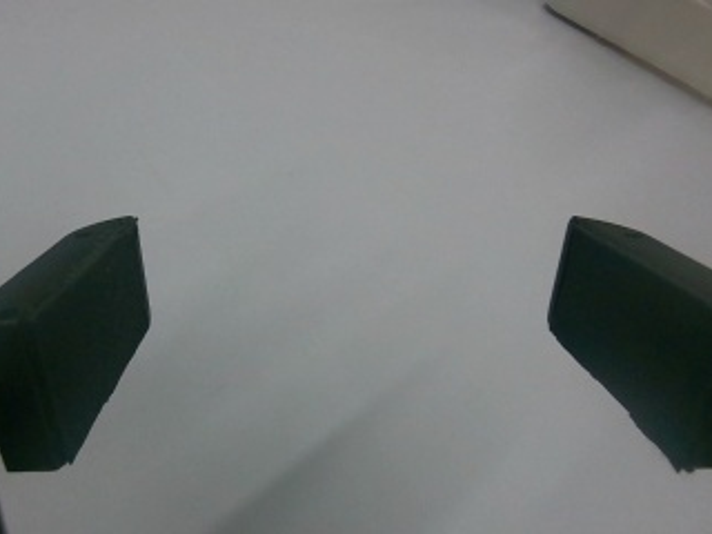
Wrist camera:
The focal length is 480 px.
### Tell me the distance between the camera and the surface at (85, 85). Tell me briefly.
24.0 centimetres from the camera.

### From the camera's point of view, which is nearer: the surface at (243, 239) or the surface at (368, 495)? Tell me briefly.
Going with the surface at (368, 495).

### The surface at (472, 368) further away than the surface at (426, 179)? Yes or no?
No

